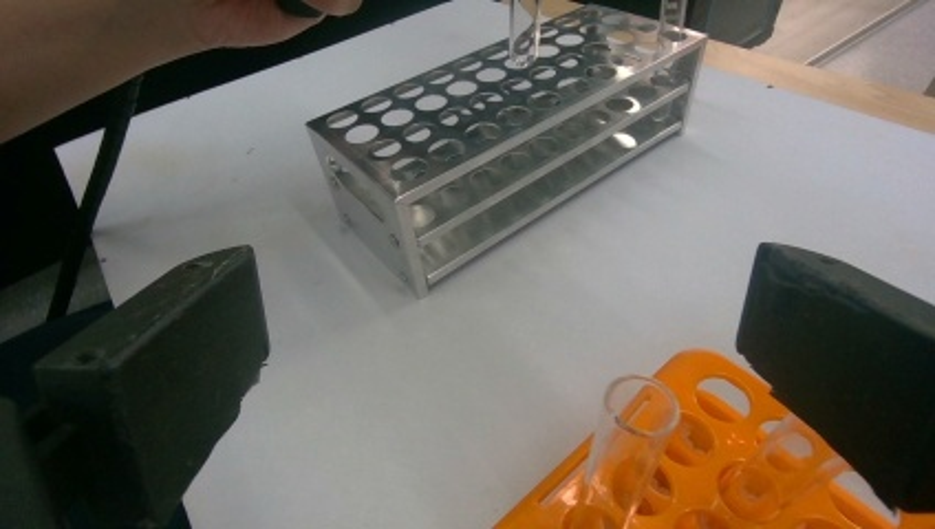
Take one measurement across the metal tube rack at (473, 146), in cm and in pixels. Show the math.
Actual size ≈ 11.6 cm
Opposite edges: (489, 47), (555, 203)
Size in the image = √((555 - 489)² + (203 - 47)²) = 169 px
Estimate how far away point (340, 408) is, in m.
0.230
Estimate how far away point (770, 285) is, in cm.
7.9
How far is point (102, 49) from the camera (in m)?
0.239
